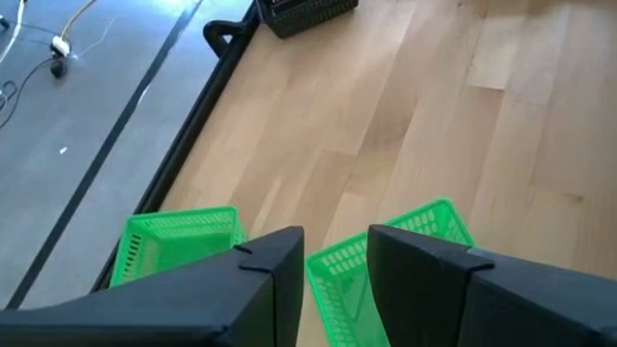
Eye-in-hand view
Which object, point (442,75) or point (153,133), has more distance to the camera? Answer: point (153,133)
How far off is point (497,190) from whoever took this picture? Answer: 43.6cm
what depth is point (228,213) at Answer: 48.1cm
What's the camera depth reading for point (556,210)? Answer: 40.9cm
